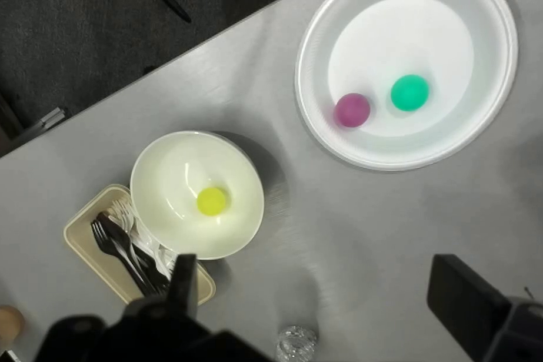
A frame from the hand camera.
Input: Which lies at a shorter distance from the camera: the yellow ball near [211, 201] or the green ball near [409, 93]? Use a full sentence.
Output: Looking at the yellow ball near [211, 201] and the green ball near [409, 93], what sits nearer the lens is the green ball.
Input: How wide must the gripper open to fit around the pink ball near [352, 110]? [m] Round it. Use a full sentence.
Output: To fit around the pink ball near [352, 110], the fingers should spread 0.04 m.
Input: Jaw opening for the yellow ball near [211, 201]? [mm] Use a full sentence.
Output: To grasp the yellow ball near [211, 201], the gripper must open about 42 mm.
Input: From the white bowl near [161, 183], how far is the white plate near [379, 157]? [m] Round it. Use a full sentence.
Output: The segment joining the white bowl near [161, 183] and the white plate near [379, 157] has a length of 0.29 m.
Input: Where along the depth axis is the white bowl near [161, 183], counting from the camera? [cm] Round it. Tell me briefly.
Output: The depth of the white bowl near [161, 183] is 59 cm.
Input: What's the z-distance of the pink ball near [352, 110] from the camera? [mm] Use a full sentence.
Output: Measured from the camera, the pink ball near [352, 110] is 496 mm away.
